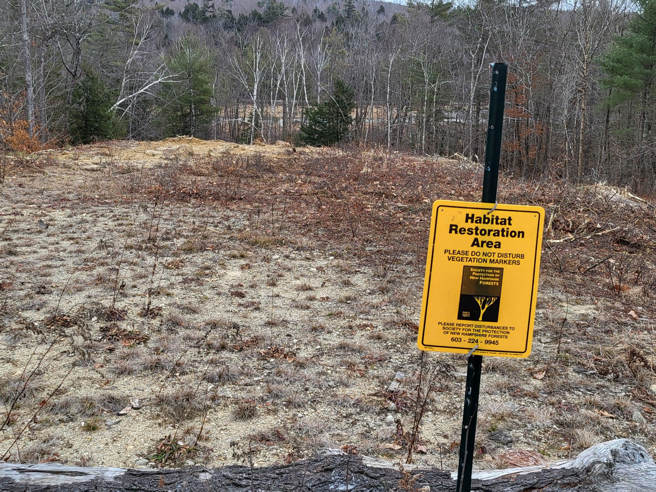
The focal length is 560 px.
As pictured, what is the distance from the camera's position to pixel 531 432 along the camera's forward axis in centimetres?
346

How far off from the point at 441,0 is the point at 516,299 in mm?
46331

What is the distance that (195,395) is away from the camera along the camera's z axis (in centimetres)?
362

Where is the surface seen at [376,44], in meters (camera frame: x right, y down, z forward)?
(4.07, -17.35, 48.22)

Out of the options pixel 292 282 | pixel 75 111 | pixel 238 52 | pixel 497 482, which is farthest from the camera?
pixel 238 52

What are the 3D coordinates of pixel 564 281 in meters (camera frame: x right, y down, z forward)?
(2.73, 0.41, 6.62)

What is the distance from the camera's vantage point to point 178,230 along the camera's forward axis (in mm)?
7902

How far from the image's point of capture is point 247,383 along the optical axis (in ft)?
12.7

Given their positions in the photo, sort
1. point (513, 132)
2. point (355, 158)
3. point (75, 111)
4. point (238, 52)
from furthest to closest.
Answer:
point (238, 52) > point (513, 132) > point (75, 111) > point (355, 158)

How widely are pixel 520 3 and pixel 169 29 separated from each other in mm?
50452

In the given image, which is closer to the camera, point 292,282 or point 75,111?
point 292,282

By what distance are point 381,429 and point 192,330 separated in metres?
2.02

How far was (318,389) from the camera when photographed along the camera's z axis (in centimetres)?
387

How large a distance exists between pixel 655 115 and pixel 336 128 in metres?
14.0

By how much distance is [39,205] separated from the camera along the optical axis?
349 inches

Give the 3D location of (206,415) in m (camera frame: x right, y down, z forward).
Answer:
(-0.75, 1.04, 3.40)

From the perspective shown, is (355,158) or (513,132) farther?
(513,132)

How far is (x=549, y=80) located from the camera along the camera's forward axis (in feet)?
90.0

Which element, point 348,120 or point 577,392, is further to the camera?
point 348,120

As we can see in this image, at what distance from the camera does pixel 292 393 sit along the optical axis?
3772 mm

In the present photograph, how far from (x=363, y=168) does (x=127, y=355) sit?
975cm

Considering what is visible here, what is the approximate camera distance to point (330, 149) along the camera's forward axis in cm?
1840

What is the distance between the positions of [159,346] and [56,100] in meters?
25.1
